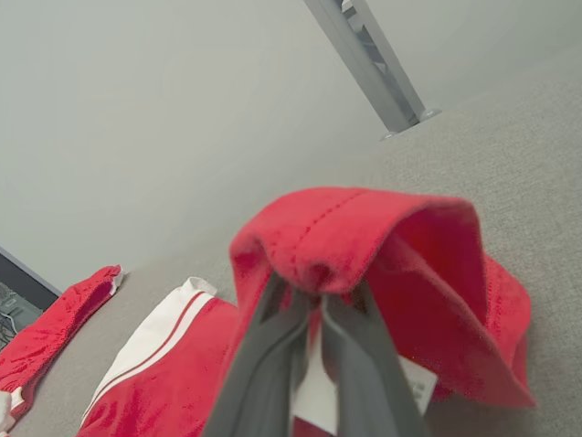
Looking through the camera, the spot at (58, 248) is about 1058 millimetres away.
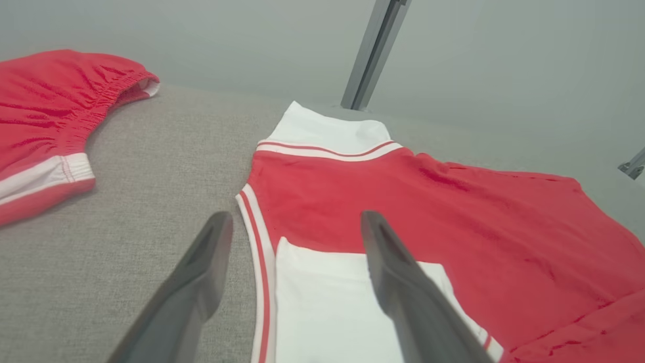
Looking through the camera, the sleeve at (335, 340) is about 180 millimetres away.
